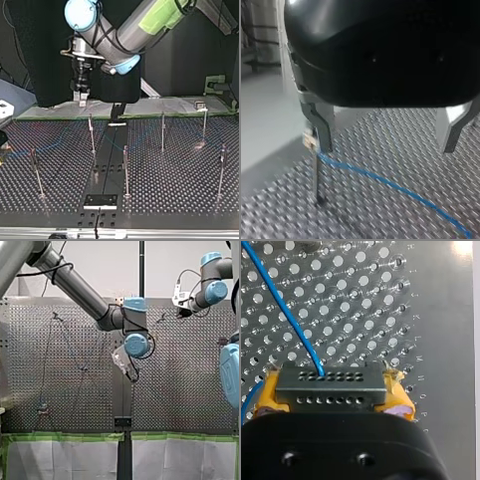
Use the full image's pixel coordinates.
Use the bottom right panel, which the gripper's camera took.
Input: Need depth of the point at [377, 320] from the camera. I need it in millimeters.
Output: About 311 mm from the camera.
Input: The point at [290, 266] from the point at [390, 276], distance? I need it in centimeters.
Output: Estimated: 10.0 cm.
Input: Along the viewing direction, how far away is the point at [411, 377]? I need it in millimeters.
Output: That's 329 mm.
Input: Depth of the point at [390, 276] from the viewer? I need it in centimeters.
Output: It's about 29.8 cm away.
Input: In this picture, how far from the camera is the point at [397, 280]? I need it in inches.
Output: About 11.8 in from the camera.
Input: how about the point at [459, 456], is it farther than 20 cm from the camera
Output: Yes
